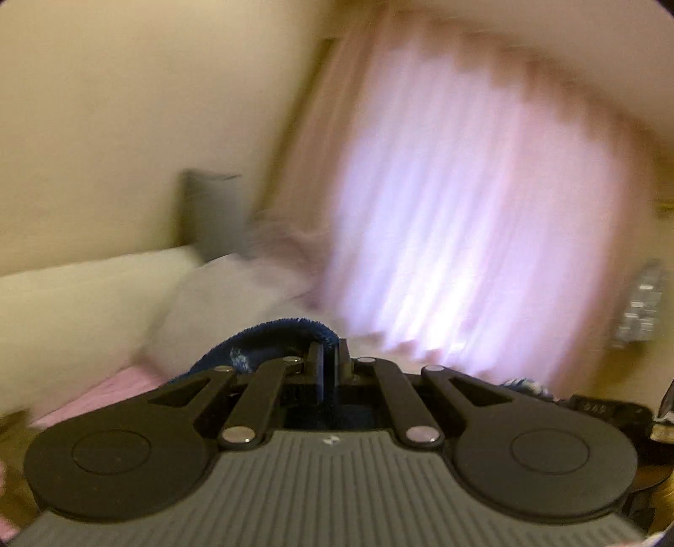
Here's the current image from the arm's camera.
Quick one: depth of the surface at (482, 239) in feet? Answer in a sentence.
Relative to the camera, the surface at (482, 239) sits at a depth of 5.4 feet.

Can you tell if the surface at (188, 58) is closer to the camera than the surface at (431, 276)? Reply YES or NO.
YES

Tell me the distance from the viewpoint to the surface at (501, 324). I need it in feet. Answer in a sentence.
The surface at (501, 324) has a depth from the camera of 5.5 feet.

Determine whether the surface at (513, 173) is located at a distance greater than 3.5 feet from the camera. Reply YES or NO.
YES

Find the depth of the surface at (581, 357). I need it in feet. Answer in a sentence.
The z-distance from the camera to the surface at (581, 357) is 5.0 feet.

